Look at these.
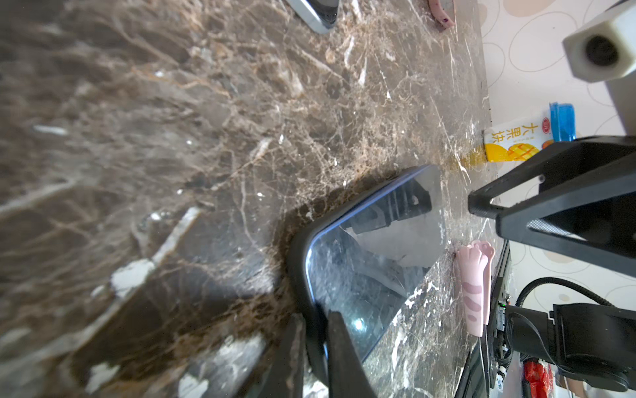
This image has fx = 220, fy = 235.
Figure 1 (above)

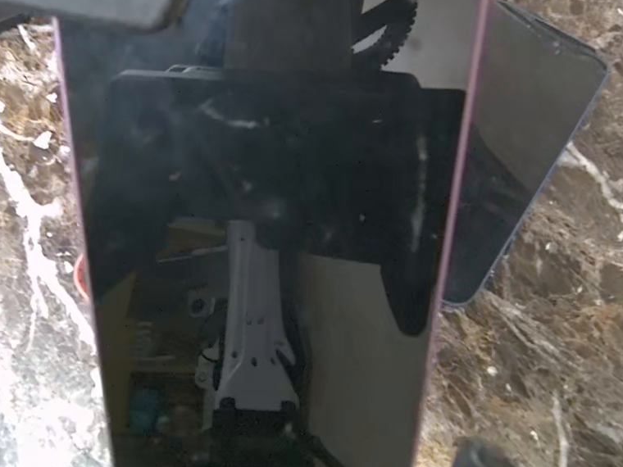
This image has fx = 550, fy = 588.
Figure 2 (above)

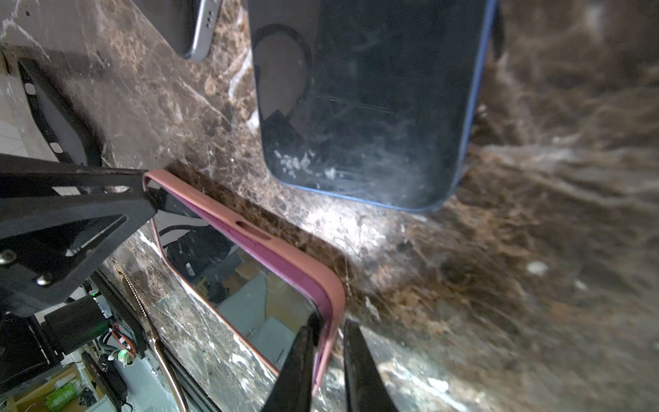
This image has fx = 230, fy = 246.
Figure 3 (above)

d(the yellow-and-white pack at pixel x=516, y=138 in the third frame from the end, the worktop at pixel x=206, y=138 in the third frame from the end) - 50.6 centimetres
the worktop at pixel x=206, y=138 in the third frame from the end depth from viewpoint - 7.8 centimetres
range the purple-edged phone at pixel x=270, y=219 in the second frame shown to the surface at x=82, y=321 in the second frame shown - 20.5 centimetres
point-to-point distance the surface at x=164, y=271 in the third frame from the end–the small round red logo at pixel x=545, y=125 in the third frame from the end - 52.4 centimetres
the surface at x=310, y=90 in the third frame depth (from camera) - 7.3 centimetres
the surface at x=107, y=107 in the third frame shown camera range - 17.6 centimetres
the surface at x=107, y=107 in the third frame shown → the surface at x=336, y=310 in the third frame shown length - 22.0 centimetres
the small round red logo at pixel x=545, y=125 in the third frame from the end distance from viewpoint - 35.7 centimetres
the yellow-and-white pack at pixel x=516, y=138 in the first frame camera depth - 38.9 centimetres
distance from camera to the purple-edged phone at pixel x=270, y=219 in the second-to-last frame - 10.5 centimetres
